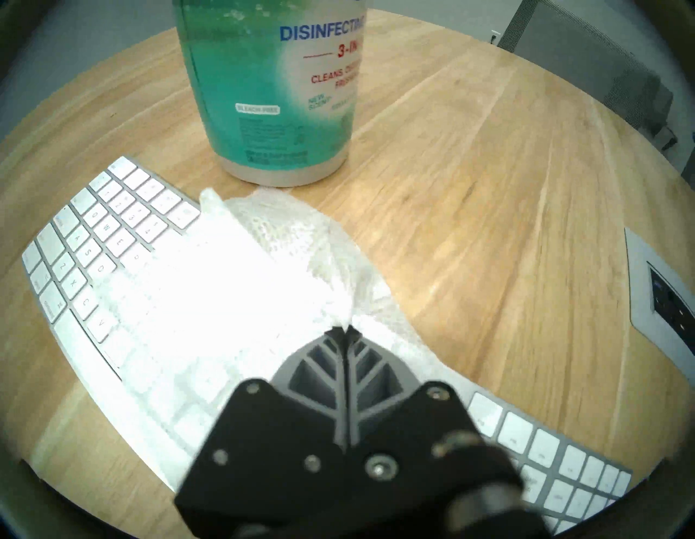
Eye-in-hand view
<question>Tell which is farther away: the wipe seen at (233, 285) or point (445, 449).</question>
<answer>The wipe seen at (233, 285).</answer>
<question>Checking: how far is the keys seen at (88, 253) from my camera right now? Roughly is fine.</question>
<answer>14 cm.</answer>
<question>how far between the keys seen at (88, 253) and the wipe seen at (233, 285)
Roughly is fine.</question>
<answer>10 cm.</answer>
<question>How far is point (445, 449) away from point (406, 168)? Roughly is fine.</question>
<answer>20 cm.</answer>
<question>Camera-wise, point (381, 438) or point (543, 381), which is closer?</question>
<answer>Point (381, 438).</answer>
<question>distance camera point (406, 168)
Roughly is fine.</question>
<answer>21 cm.</answer>
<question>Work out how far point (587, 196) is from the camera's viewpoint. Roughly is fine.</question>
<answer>22 cm.</answer>
